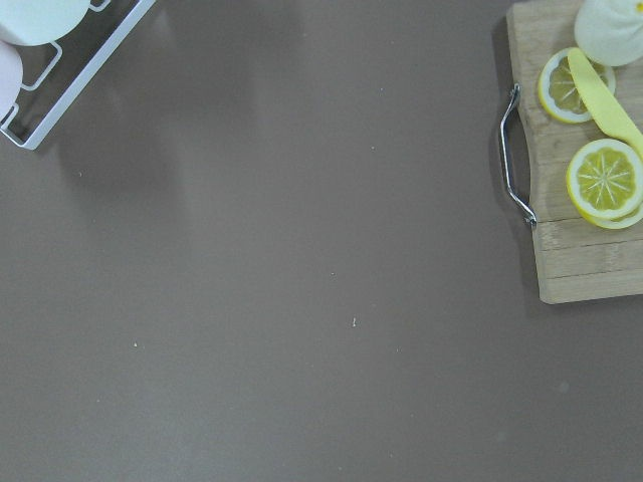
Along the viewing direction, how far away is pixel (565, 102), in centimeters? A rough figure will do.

36 centimeters

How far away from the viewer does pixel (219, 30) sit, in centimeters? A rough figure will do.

40 centimeters

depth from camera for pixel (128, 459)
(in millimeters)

403 millimeters

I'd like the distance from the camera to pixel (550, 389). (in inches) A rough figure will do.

15 inches

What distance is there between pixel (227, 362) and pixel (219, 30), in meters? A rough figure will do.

0.28 meters

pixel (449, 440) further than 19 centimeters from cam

yes

